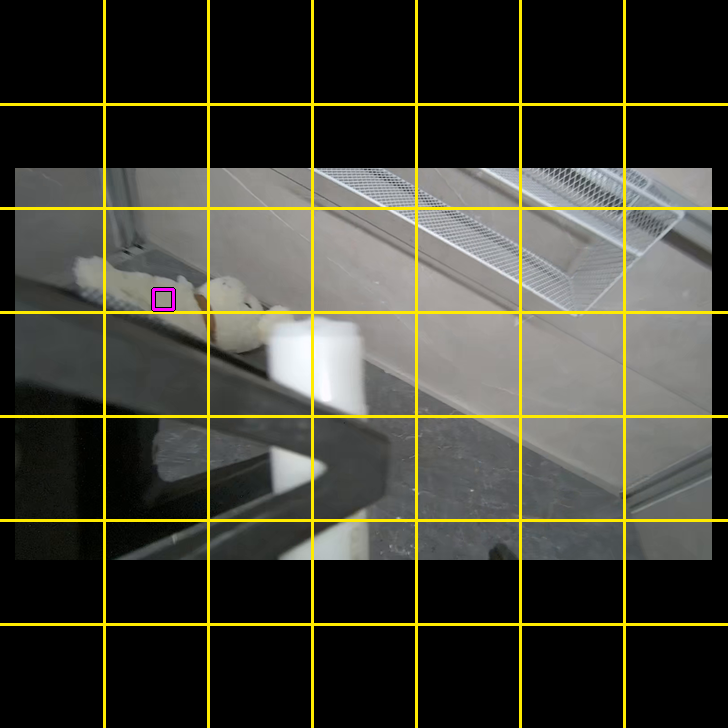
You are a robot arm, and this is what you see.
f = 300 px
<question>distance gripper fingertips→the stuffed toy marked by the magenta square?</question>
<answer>Around 17.6 in</answer>
